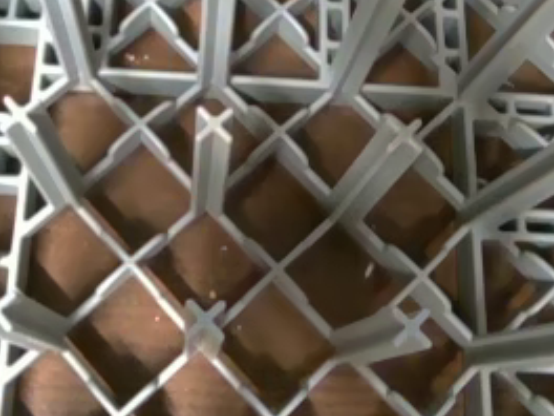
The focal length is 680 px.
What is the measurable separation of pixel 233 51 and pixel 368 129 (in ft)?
0.21

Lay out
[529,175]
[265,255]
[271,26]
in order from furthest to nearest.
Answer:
1. [271,26]
2. [265,255]
3. [529,175]

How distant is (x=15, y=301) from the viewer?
0.17 m

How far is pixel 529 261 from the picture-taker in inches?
10.65

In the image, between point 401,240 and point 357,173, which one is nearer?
point 357,173

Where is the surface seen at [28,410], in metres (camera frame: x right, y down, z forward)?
(-0.092, 0.075, 0.246)

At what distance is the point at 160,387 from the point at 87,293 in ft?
0.15

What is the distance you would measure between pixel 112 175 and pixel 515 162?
0.542 ft

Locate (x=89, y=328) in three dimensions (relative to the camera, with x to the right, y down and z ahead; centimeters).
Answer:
(-7.2, 4.6, 25.6)

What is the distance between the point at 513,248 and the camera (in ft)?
0.89

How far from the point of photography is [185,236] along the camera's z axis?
26.9 centimetres

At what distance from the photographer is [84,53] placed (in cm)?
24.5

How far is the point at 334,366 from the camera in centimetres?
26.2

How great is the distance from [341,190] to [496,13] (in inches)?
4.63

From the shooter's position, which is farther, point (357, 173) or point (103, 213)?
point (103, 213)

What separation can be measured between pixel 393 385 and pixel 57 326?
5.02 inches

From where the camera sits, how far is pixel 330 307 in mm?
268

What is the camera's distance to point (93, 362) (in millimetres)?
253

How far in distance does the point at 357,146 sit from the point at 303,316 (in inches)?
2.89

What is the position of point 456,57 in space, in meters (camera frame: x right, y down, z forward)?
(0.074, -0.063, 0.290)

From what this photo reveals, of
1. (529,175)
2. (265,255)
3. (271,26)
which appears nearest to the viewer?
(529,175)

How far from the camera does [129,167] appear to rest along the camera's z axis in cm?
27.2
